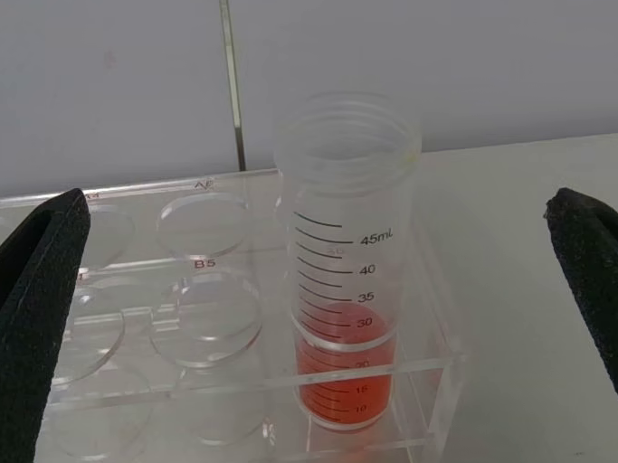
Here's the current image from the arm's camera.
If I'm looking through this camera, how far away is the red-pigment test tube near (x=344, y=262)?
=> 12.9 centimeters
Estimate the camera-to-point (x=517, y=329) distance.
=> 25.9 centimeters
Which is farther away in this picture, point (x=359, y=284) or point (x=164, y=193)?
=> Point (x=164, y=193)
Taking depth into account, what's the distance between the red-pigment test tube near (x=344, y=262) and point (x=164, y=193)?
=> 20.1 centimeters
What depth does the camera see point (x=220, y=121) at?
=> 30.9 centimeters
